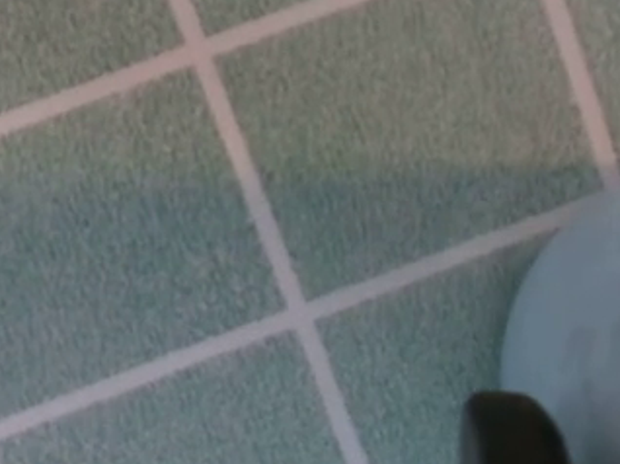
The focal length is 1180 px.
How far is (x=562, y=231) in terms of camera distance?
0.174m

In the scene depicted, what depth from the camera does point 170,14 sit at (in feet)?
0.563

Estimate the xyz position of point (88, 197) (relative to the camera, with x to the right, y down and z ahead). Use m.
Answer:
(-0.033, -0.005, 0.175)

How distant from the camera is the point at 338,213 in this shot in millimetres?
179

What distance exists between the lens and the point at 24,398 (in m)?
0.178

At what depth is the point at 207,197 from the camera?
177 millimetres

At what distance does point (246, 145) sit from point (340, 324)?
0.031 m

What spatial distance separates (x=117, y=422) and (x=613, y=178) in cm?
8.3

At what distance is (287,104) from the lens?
0.576ft

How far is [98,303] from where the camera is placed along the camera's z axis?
17.8 cm

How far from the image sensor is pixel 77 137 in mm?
173

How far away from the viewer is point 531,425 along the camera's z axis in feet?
0.349

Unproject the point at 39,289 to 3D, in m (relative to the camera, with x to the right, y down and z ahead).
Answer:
(-0.040, 0.009, 0.176)

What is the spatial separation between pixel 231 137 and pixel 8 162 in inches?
1.29

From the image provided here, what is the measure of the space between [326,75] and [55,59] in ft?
0.131

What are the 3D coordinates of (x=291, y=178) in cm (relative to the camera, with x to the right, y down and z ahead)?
(-0.3, -0.8, 17.7)

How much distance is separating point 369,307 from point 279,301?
0.014 metres

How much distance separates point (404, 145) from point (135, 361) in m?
0.052
